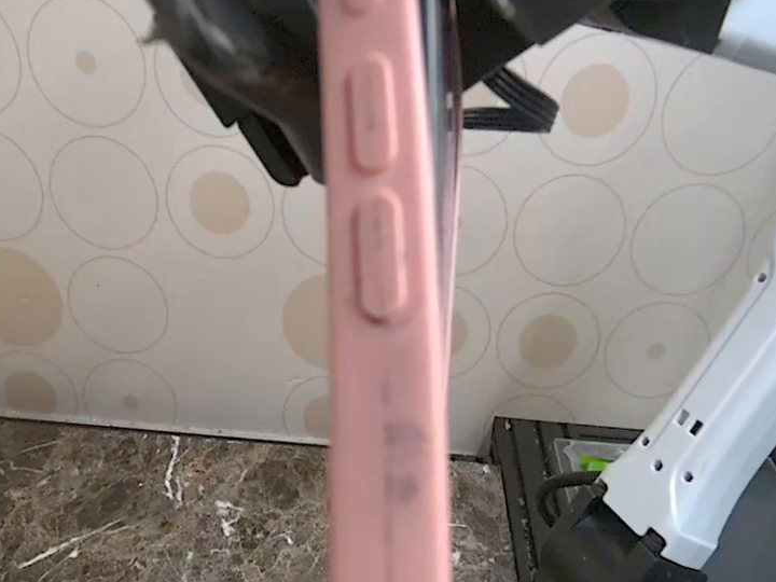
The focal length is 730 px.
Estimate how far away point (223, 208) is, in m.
0.70
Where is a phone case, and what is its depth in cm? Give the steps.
Pixel: (383, 506)
Edge pixels: (329, 395), (447, 393)
Apparent size = √((447 - 329)² + (395 - 393)²) = 118 px
Real size ≈ 1.1 cm
Depth = focal length × real size / apparent size = 730 × 1.1 / 118 = 6.8 cm
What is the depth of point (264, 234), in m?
0.71
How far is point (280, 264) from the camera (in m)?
0.72
